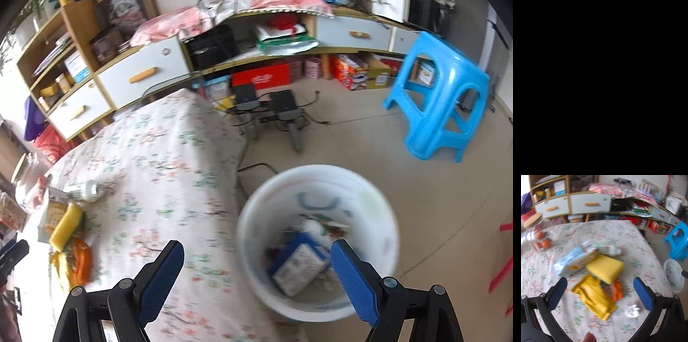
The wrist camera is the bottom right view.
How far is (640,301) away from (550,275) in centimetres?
28.5

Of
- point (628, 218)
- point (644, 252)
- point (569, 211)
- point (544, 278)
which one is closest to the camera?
point (544, 278)

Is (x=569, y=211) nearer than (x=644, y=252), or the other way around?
(x=644, y=252)

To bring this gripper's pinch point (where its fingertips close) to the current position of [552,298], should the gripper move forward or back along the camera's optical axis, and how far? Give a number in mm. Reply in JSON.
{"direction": "back", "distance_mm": 69}

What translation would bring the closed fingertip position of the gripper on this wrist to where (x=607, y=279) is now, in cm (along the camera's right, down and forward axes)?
(1.4, 1.5, 3.8)

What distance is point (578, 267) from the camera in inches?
8.11

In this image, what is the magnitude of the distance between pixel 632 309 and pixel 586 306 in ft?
0.401

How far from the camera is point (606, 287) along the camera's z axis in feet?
0.692

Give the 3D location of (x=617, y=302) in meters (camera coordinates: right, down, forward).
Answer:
(0.036, 0.119, 0.191)

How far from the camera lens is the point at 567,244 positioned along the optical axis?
0.273 metres

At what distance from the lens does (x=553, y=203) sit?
0.473 m

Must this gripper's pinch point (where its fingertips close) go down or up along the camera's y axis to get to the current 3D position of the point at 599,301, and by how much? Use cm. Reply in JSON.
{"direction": "down", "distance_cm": 7.4}

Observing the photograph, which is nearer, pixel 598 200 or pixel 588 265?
pixel 588 265

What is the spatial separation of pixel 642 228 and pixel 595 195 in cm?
78.0

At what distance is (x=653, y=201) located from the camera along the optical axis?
24.76 inches

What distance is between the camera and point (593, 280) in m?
0.208

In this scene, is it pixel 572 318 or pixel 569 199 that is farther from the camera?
pixel 569 199

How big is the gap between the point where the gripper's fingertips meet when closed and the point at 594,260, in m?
0.093

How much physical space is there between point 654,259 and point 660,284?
109 mm

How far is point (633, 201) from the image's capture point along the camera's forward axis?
0.744 metres

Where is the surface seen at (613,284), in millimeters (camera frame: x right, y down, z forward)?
(25, 69, 199)

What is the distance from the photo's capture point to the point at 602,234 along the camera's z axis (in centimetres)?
32.1

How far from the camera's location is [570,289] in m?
0.193

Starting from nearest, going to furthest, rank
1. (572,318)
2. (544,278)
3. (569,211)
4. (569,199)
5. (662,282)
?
1. (572,318)
2. (544,278)
3. (662,282)
4. (569,199)
5. (569,211)

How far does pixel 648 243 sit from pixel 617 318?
89.2 cm

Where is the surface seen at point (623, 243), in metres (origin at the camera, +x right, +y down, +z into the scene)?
(0.076, -0.058, 0.307)

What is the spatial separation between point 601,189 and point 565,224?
1.659 feet
